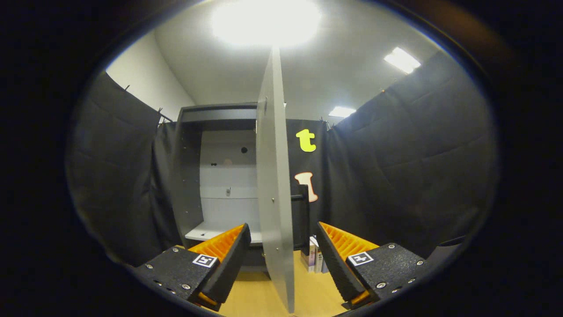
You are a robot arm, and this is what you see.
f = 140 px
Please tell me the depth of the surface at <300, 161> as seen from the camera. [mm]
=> 1170 mm
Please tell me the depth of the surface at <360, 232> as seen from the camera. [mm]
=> 810 mm
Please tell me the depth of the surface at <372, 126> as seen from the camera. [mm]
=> 806 mm
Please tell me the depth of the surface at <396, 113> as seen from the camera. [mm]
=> 605 mm
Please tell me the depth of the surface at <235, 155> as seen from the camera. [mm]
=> 732 mm
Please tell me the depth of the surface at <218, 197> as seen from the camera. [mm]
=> 669 mm
